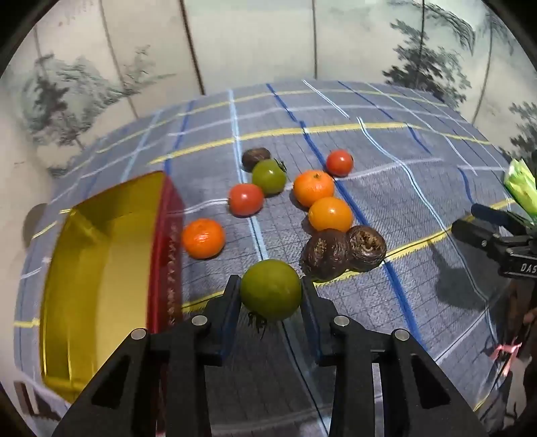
### Is the green tomato @ (269, 175) too wide for fingers limited to a 0.02 m opening?
1) Yes
2) No
1

### From this view, does the red tomato @ (245, 199) appear wider than 0.07 m?
1) Yes
2) No
2

### What should the robot do to move the green tomato @ (269, 175) to where the red tomato @ (245, 199) is? Give the distances along the camera's left/right, up/down and forward/back.
1) 0.023 m left / 0.026 m up / 0.010 m back
2) 0.023 m left / 0.026 m down / 0.010 m back
3) 0.023 m right / 0.026 m up / 0.010 m back
4) 0.023 m right / 0.026 m down / 0.010 m back
2

